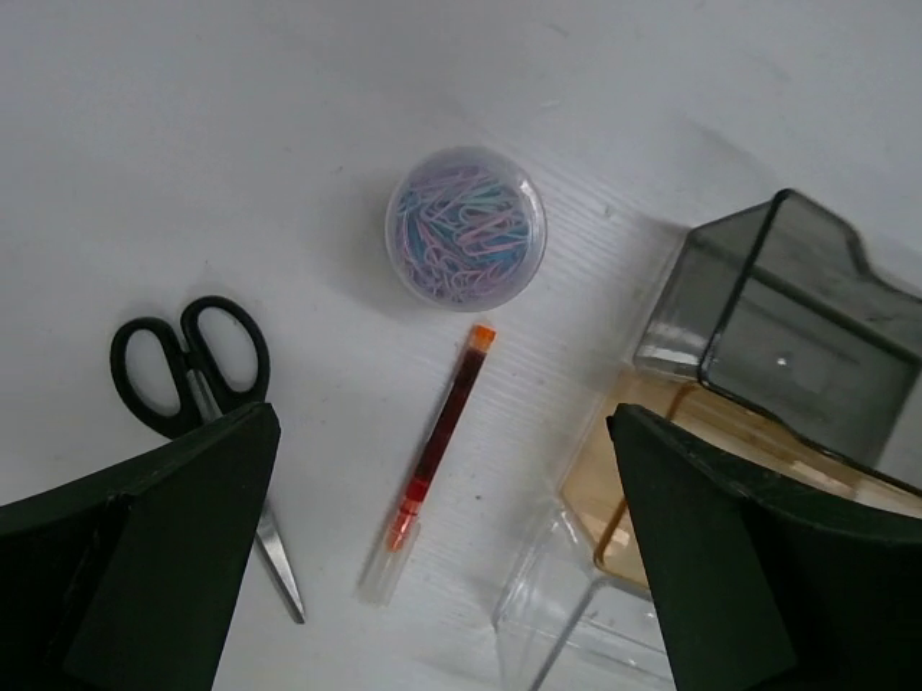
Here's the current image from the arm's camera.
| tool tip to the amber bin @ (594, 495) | 12.5 cm |
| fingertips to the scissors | 14.3 cm |
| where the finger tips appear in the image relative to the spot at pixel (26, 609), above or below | above |
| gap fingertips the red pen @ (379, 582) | 15.5 cm |
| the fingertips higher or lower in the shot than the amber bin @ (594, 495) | higher |
